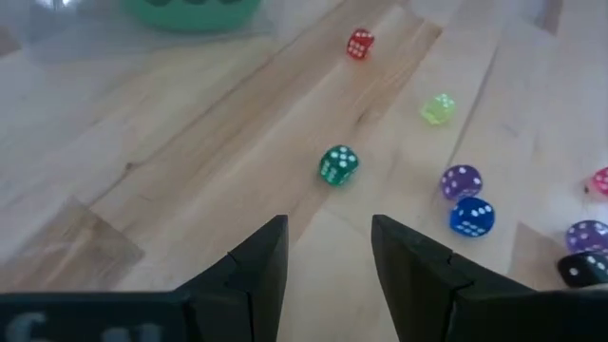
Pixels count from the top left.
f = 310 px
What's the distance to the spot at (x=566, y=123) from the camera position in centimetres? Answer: about 20.8 centimeters
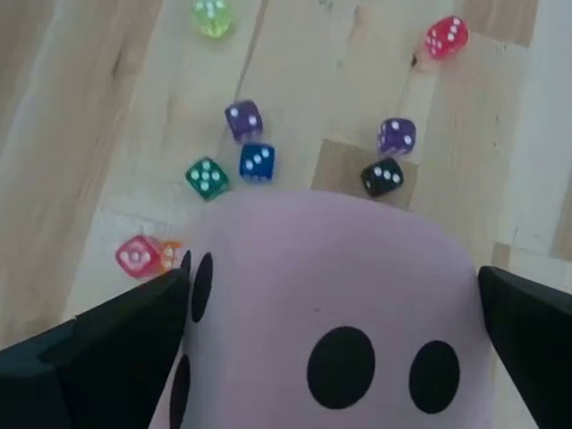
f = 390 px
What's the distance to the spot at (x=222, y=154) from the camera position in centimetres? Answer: about 15.1 centimeters
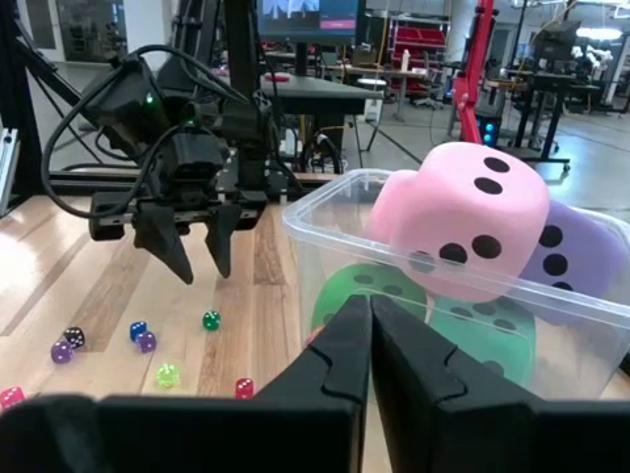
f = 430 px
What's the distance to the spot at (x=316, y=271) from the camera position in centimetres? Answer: about 32.1 centimeters
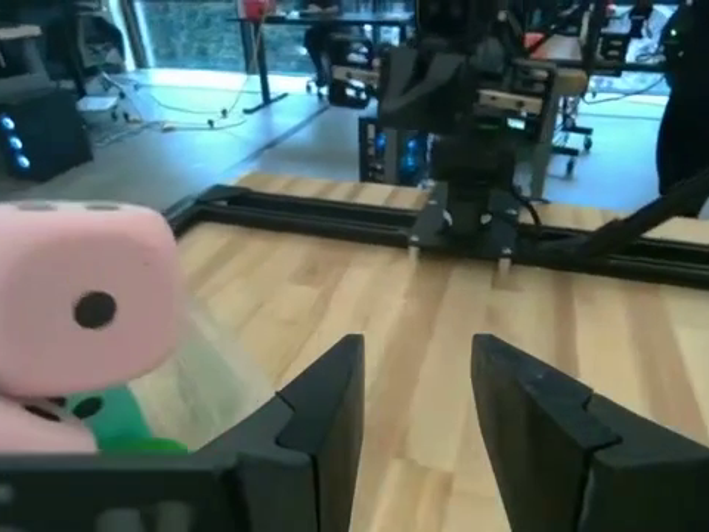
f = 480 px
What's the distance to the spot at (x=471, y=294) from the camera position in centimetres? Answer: about 50.2 centimeters
